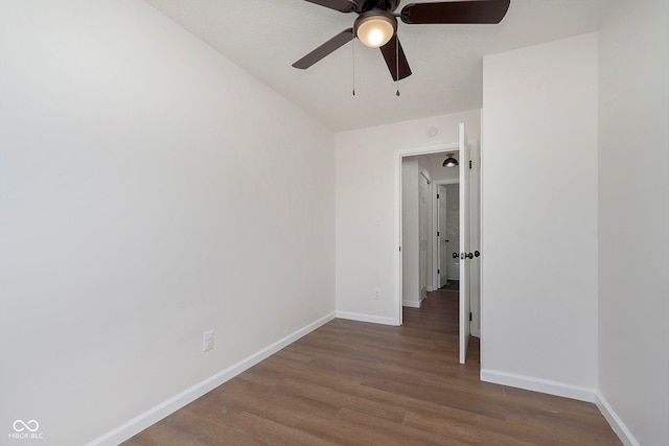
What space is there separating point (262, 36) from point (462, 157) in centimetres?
181

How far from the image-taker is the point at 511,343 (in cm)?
219

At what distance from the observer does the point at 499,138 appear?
2217 mm

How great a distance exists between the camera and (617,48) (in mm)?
1710

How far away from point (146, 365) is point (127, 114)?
1447 millimetres

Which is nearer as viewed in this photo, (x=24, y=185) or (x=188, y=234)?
(x=24, y=185)

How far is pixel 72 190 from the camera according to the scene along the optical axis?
55.5 inches

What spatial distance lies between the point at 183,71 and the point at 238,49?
1.52ft

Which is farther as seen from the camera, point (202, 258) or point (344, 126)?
point (344, 126)

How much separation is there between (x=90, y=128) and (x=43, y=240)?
59cm

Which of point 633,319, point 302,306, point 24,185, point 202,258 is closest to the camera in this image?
point 24,185

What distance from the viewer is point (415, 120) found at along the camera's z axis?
3.53 m

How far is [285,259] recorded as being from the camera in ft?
9.64

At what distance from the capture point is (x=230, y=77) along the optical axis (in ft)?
7.63

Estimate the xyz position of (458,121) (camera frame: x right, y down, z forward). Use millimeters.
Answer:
(1402, -1148, 3318)

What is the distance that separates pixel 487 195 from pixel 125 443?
9.10 ft

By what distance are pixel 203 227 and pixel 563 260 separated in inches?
100

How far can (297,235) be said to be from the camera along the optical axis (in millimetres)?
3129

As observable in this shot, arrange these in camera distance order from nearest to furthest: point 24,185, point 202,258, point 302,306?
point 24,185
point 202,258
point 302,306

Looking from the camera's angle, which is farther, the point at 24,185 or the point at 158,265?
the point at 158,265

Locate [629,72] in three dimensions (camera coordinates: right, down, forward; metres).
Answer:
(1.58, -0.81, 1.57)

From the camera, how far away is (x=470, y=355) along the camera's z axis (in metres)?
2.71

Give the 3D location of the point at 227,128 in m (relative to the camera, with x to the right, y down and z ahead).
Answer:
(-0.84, -0.74, 2.29)
